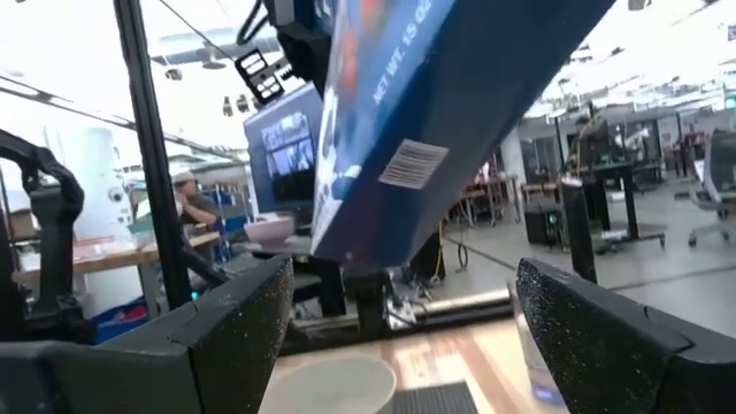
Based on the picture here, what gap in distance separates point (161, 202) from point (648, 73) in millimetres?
6311

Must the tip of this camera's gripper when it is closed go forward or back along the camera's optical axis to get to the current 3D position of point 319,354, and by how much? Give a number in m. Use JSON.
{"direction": "forward", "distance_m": 0.615}

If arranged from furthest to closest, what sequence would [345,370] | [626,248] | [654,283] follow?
1. [626,248]
2. [654,283]
3. [345,370]

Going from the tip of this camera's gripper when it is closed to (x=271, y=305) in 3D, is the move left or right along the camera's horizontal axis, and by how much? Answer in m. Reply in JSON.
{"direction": "left", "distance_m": 0.036}

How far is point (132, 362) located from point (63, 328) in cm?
91.2

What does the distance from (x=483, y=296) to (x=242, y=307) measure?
85.6 centimetres

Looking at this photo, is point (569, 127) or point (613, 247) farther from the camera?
point (569, 127)

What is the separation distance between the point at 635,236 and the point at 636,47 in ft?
8.838

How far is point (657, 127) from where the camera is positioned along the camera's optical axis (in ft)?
16.469

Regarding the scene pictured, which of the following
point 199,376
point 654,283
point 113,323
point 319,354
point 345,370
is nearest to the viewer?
point 199,376

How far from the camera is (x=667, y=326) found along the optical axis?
6.6cm

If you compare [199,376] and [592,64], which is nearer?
[199,376]

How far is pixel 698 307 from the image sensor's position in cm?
254.8

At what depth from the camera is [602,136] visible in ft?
16.547

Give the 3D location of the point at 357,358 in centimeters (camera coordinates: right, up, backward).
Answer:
(-2.3, -20.7, -52.2)

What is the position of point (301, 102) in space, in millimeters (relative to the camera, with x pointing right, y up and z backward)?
(-276, 415, -1441)

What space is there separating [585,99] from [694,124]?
1.350 metres

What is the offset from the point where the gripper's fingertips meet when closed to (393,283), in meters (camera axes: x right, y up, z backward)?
(0.033, -0.137, -0.688)

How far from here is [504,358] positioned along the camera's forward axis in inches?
23.13

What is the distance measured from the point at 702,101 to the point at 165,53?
22.225 feet

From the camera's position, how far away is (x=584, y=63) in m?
5.275

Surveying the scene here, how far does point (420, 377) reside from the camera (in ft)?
1.870

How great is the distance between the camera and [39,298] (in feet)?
2.354

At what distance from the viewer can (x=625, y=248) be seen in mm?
4286

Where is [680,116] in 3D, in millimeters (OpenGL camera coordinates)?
(4111, 1256, -4957)

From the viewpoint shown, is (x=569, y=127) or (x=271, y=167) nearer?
(x=271, y=167)

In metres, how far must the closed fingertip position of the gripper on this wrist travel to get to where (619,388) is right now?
0.055
